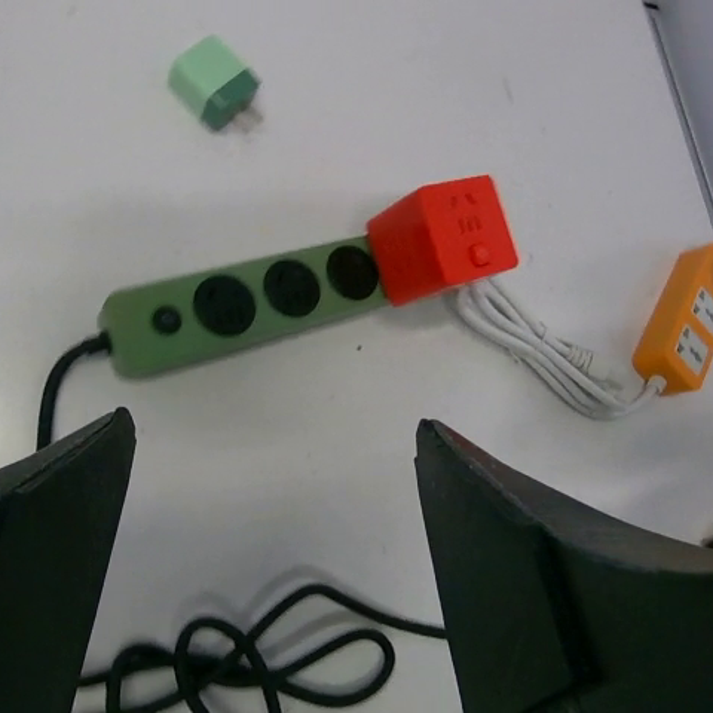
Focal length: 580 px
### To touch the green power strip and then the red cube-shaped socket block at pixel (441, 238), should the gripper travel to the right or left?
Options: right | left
right

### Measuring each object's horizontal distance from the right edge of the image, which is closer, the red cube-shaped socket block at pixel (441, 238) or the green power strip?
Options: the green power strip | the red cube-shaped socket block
the red cube-shaped socket block

